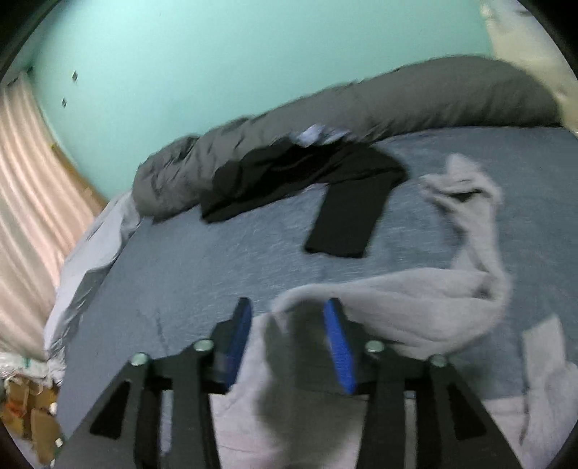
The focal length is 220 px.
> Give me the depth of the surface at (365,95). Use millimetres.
492 mm
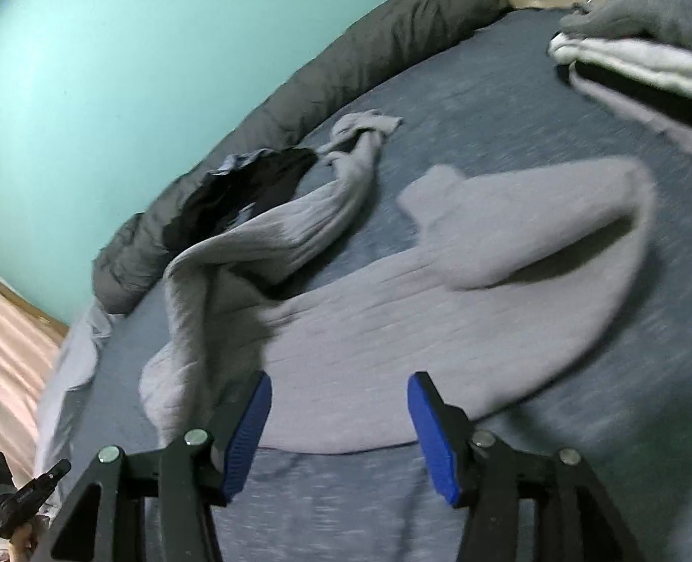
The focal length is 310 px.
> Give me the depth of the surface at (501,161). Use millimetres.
291 mm
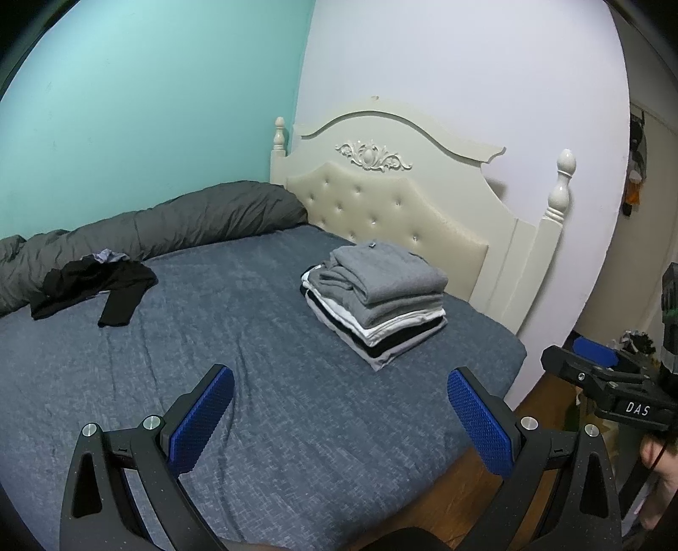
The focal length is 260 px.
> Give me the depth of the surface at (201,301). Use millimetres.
696 mm
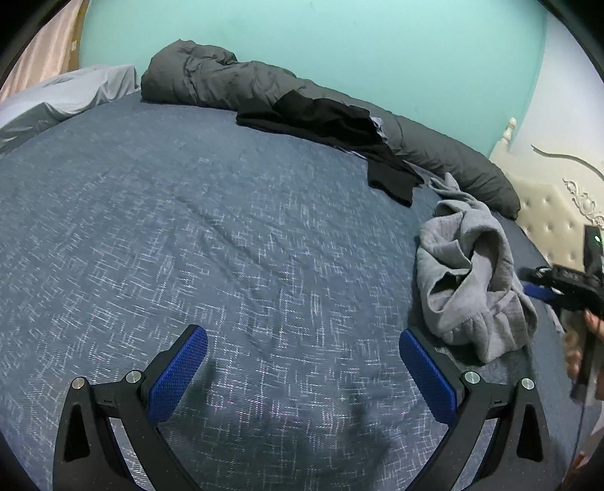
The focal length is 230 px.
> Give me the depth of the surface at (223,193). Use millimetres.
276 mm
